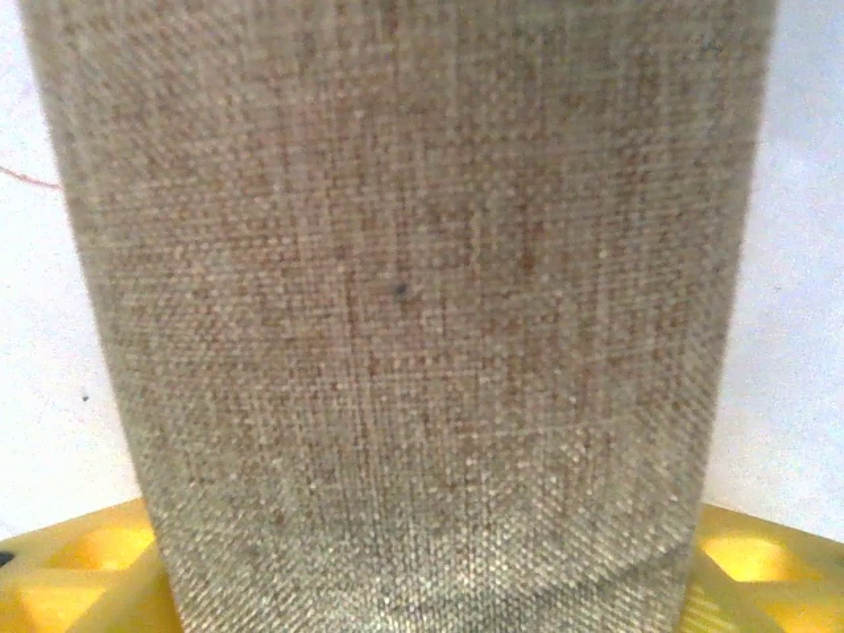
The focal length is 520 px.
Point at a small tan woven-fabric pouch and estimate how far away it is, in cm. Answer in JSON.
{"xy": [409, 247], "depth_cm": 4.7}
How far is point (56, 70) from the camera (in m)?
0.043
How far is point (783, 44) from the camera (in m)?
0.064
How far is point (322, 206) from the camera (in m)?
0.046
